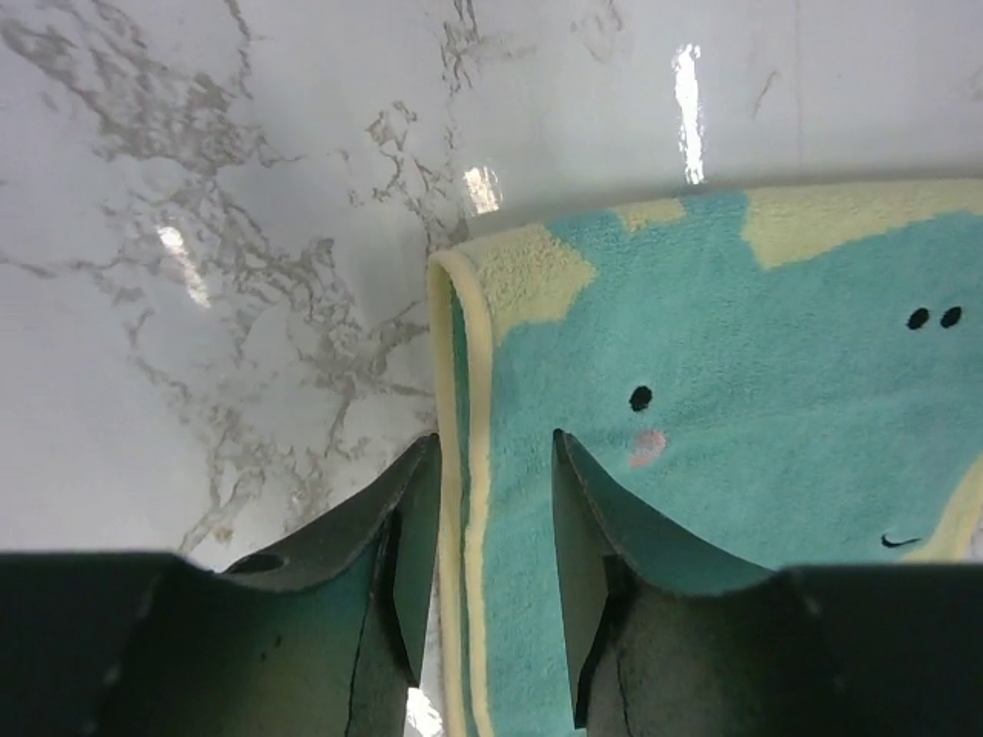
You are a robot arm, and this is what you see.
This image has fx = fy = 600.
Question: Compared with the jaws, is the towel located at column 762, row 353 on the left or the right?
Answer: right

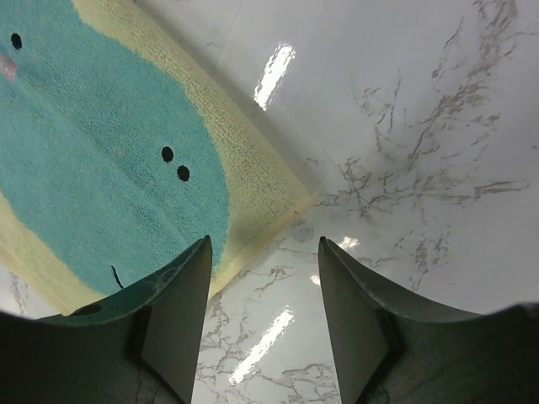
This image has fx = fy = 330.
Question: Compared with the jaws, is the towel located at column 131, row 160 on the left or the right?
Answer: left

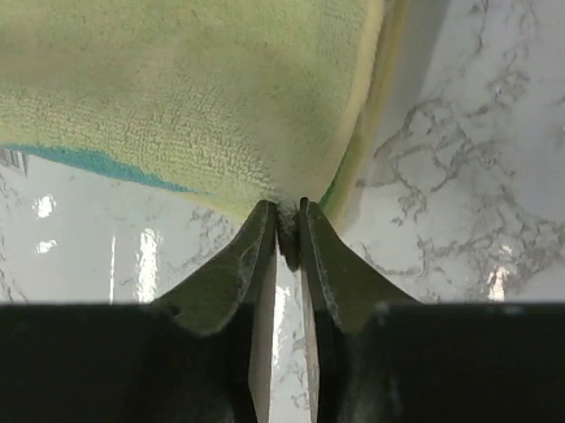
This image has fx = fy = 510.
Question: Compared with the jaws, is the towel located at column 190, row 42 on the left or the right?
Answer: left

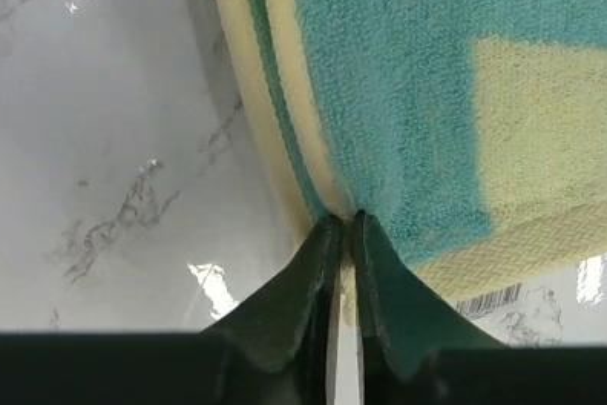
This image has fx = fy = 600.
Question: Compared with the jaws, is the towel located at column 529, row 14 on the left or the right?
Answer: right

